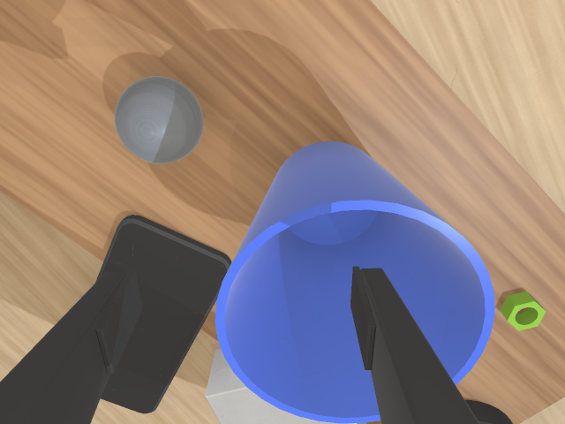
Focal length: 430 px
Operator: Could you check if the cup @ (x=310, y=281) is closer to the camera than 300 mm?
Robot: yes
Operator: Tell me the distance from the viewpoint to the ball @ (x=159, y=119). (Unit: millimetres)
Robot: 182
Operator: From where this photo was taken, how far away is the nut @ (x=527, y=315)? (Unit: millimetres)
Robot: 262
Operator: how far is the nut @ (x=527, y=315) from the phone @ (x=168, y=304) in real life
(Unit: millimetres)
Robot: 217
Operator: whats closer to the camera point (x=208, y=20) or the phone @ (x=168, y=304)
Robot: point (x=208, y=20)
